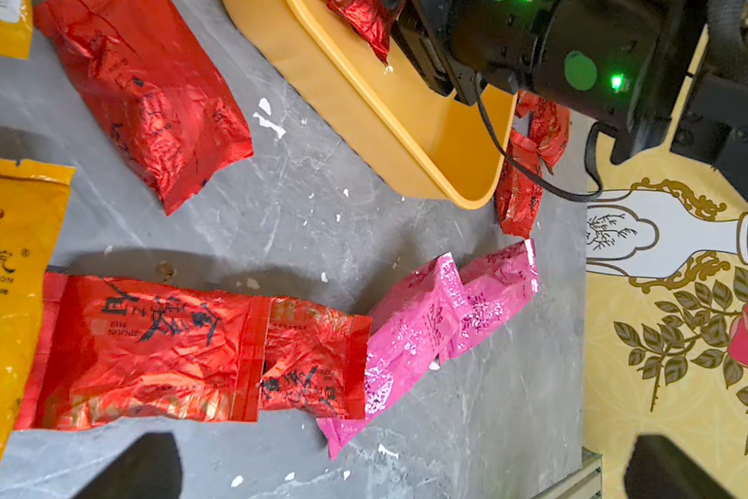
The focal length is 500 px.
fingertips → the red sachet seen at column 154, row 89	6.9 in
